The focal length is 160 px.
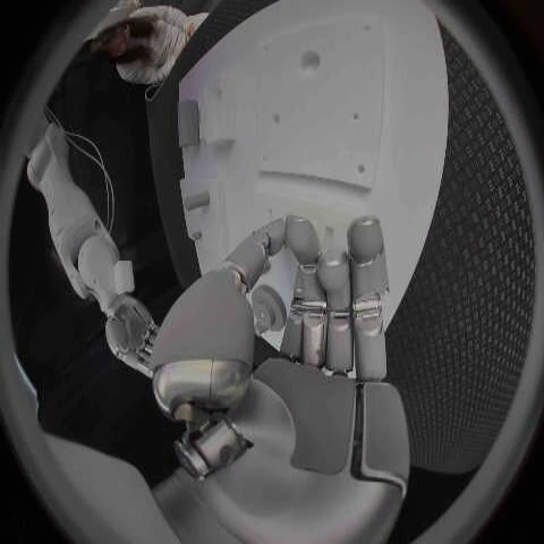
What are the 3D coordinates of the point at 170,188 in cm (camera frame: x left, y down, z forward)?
(29.2, -18.9, 35.1)

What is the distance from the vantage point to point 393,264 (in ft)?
0.348

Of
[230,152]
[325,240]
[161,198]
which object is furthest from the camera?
[161,198]

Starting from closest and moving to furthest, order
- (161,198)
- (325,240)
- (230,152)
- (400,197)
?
(400,197) → (325,240) → (230,152) → (161,198)

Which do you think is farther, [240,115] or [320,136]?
[240,115]

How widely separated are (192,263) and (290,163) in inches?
15.08

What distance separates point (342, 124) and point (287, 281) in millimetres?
147

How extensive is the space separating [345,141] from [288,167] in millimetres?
55

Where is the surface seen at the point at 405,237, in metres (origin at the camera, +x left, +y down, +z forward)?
(-0.103, -0.022, 0.094)

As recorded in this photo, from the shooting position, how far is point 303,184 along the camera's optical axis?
13.5 cm

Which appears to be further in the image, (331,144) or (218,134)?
(218,134)

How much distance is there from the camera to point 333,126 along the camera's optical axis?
0.307 ft

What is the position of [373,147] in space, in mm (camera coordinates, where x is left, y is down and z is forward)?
(-71, -71, 83)

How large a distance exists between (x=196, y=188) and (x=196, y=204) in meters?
0.054

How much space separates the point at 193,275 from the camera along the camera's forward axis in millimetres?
442

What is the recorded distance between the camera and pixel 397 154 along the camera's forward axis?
7.8 centimetres

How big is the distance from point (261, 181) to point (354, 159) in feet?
0.336

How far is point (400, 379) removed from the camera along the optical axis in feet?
0.430

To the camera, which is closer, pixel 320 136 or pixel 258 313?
pixel 320 136

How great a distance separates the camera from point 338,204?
121 millimetres

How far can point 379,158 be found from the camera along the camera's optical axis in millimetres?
87

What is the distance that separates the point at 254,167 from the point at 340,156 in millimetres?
99

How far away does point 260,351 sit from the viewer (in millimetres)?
316
